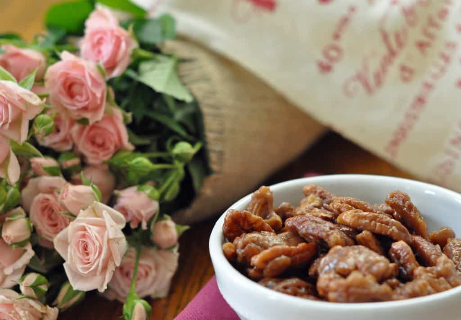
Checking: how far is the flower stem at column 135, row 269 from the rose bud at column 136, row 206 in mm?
36 millimetres.

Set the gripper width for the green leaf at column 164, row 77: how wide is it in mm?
24 millimetres.

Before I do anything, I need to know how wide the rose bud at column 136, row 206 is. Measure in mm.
25 millimetres.

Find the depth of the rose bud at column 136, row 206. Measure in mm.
466 millimetres.

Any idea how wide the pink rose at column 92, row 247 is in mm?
37 millimetres.

